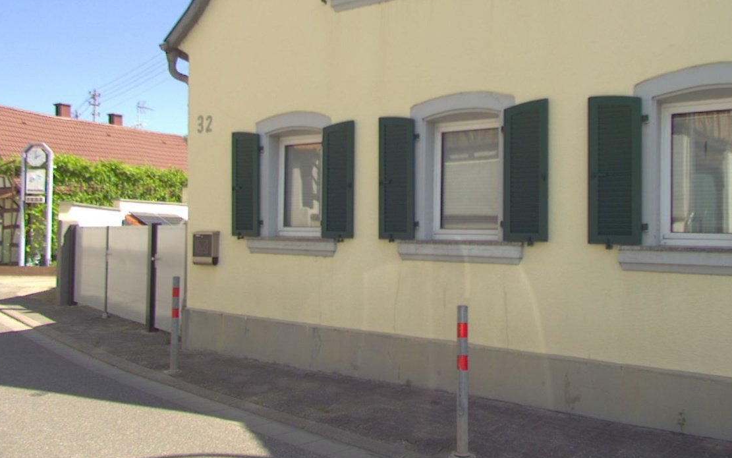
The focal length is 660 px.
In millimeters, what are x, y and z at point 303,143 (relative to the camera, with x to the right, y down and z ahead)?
(-722, -975, 7659)

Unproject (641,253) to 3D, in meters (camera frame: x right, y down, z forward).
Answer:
(2.19, 0.19, 5.16)

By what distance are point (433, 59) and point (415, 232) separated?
1.64 m

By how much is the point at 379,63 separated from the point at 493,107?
129 cm

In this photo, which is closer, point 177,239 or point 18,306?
point 177,239

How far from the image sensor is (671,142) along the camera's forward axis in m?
5.23

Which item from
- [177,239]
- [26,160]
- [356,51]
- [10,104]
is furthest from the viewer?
[10,104]

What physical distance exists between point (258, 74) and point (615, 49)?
4.06 meters

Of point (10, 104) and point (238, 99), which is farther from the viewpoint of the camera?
point (10, 104)

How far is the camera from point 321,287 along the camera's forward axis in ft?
23.3

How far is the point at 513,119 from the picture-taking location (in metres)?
5.77

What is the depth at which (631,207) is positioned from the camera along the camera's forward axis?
517 cm

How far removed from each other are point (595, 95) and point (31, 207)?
28.1 m

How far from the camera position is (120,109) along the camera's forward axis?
36.6 metres

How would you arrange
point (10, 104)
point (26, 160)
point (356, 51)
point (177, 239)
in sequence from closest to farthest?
point (356, 51) → point (177, 239) → point (26, 160) → point (10, 104)

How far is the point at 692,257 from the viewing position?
4.94 metres

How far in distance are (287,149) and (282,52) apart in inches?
43.0

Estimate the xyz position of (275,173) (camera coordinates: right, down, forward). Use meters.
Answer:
(-1.07, -0.64, 7.77)

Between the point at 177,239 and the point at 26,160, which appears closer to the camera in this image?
the point at 177,239

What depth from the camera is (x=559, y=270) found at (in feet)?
18.2

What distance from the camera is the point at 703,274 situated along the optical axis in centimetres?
489

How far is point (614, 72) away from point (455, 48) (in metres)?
1.53

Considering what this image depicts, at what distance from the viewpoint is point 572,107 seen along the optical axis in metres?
5.48
